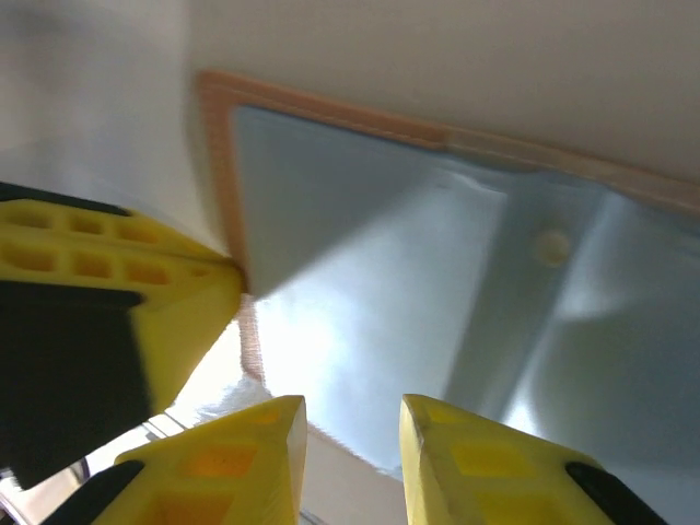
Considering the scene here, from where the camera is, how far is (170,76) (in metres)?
0.105

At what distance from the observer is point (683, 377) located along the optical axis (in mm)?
69

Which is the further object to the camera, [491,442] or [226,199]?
[226,199]

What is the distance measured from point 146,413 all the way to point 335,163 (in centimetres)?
7.7

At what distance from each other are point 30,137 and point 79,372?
0.395ft

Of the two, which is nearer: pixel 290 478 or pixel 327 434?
pixel 290 478

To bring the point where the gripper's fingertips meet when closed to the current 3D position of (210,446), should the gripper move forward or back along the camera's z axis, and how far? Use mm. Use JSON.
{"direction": "back", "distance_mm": 23}

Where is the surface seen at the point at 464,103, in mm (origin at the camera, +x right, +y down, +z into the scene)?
(19, -26, 70)

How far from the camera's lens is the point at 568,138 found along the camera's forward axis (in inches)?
2.54

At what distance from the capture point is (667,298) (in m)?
0.065

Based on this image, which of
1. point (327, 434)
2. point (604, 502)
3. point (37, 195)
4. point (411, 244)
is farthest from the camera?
point (327, 434)

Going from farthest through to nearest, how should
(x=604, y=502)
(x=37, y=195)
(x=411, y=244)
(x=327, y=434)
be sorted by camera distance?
(x=327, y=434)
(x=37, y=195)
(x=411, y=244)
(x=604, y=502)

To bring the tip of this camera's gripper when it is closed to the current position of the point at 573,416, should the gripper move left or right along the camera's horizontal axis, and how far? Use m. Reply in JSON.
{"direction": "right", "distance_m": 0.043}

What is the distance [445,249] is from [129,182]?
109mm

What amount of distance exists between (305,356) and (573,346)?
7.5 centimetres

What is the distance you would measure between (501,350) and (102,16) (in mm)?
124

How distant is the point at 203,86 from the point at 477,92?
0.065 m

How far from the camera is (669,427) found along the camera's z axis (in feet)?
0.241

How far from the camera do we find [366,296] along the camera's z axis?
100 mm

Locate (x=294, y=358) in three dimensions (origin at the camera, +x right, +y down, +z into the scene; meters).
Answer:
(-0.016, 0.029, 0.132)

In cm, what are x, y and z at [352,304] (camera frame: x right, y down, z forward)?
(0.1, 1.0, 10.5)

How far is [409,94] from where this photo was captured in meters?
0.075

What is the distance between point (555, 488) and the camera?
2.26 inches

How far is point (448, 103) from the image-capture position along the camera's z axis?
0.235 ft

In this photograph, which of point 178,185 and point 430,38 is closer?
point 430,38

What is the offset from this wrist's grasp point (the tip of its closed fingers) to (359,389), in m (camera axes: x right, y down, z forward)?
(0.002, 0.002, 0.026)

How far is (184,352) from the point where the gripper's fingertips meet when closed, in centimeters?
4.6
